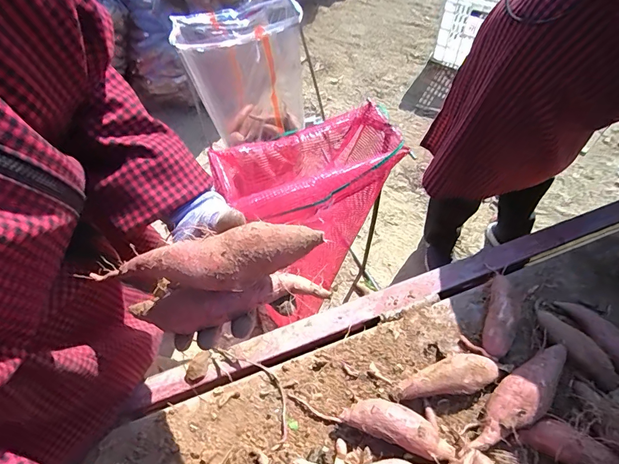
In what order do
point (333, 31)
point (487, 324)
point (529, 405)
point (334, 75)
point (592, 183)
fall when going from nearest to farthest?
point (529, 405) < point (487, 324) < point (592, 183) < point (334, 75) < point (333, 31)

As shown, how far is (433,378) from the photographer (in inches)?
20.79

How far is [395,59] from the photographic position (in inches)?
78.89

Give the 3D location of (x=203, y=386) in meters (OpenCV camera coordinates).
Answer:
(-0.160, 0.232, 0.580)

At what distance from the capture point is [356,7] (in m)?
2.29

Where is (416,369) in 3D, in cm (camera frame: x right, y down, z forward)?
(15.8, 20.1, 56.7)

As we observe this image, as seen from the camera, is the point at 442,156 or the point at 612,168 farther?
the point at 612,168

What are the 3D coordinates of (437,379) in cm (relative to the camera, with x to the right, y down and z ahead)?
(17.5, 20.0, 52.5)

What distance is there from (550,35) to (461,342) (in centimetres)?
49.9

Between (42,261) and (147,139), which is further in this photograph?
(147,139)

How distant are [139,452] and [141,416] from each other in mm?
53

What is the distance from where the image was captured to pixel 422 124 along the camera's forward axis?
1.75m

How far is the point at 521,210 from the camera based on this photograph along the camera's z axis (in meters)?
1.35

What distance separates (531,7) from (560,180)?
1.20 m

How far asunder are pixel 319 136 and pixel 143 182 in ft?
1.41

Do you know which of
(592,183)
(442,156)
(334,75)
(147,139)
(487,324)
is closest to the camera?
(147,139)

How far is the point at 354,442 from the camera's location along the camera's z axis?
515 mm

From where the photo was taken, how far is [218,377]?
1.919ft

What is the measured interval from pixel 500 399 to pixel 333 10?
2261 millimetres

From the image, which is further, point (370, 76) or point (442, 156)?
point (370, 76)

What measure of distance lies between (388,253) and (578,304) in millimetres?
817

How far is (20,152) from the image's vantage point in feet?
0.73

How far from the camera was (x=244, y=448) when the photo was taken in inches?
20.51
